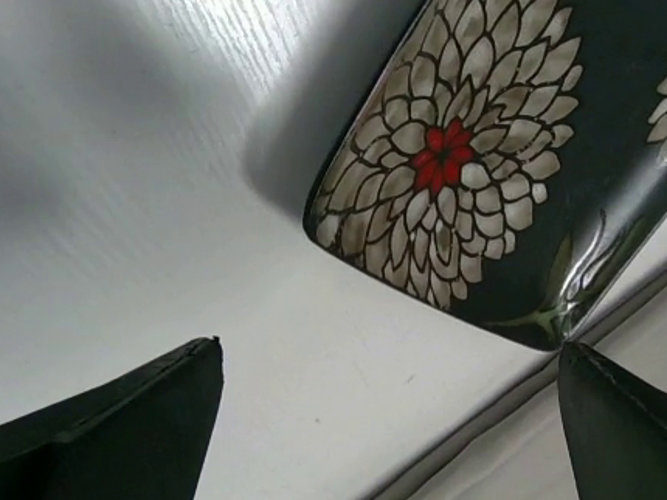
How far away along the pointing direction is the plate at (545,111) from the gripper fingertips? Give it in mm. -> 129mm in the pointing direction.
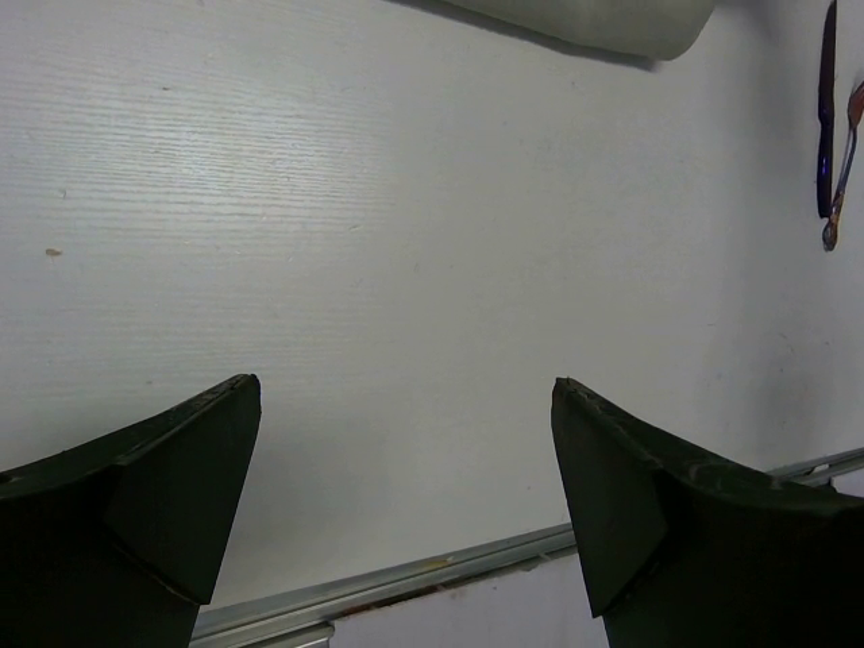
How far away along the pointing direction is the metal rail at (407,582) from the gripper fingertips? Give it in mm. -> 15mm in the pointing direction.
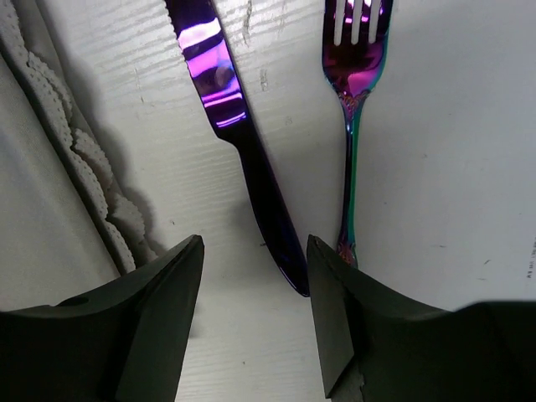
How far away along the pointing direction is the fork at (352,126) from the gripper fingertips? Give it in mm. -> 40mm in the pointing direction.
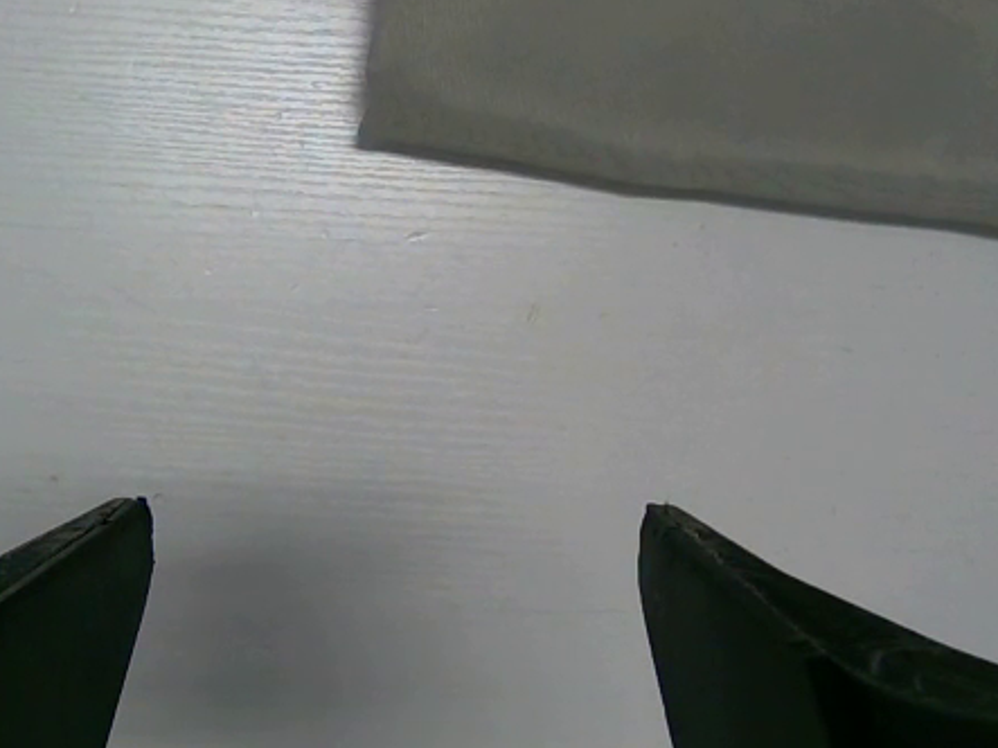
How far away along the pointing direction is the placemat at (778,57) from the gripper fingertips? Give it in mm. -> 207mm in the pointing direction.
